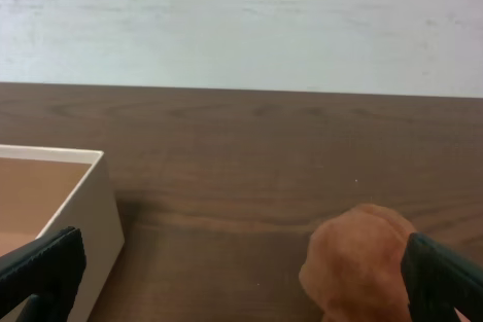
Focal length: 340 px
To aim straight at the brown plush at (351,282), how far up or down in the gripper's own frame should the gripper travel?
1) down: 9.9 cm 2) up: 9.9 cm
1
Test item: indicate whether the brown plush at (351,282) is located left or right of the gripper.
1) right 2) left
1
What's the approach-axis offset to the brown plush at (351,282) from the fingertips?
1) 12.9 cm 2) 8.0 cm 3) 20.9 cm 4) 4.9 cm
2
